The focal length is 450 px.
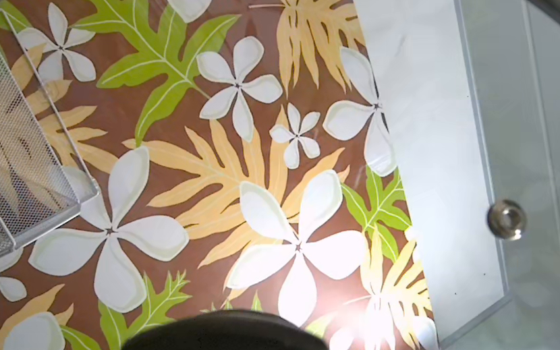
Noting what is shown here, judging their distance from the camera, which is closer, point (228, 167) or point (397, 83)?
point (228, 167)

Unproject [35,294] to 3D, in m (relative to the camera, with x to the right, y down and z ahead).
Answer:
(-0.347, 0.158, 0.599)

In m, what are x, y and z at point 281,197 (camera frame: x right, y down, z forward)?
(-0.001, 0.038, 0.772)

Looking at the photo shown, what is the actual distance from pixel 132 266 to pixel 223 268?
147mm

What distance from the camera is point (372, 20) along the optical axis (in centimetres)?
84.9

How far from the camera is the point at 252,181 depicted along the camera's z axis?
74.6cm

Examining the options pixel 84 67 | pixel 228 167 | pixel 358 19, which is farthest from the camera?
pixel 358 19

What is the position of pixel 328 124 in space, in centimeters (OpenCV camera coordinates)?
(7.9, -7.9, 81.0)

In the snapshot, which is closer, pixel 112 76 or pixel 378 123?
pixel 112 76

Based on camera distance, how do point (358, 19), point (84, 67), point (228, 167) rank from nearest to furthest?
point (84, 67)
point (228, 167)
point (358, 19)

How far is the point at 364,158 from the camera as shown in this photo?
0.847 m

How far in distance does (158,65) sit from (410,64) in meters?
0.469

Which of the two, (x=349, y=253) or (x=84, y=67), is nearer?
(x=84, y=67)

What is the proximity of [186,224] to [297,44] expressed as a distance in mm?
334

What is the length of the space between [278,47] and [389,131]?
0.844ft

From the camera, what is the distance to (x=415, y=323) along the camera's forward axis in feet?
3.006

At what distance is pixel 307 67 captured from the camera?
79.0cm

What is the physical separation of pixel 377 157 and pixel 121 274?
492mm

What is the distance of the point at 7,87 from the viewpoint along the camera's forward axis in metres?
0.587

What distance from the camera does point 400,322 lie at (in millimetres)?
898

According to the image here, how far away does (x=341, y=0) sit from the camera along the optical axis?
0.819 meters

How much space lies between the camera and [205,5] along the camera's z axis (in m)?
0.711

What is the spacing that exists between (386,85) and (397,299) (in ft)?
1.250
